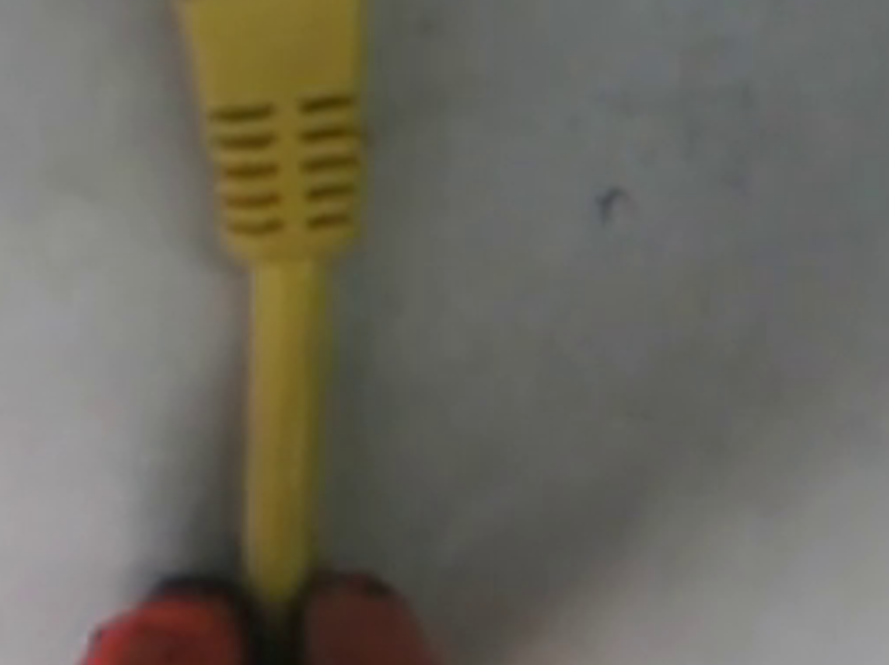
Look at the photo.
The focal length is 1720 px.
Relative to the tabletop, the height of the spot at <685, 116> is 0 cm.
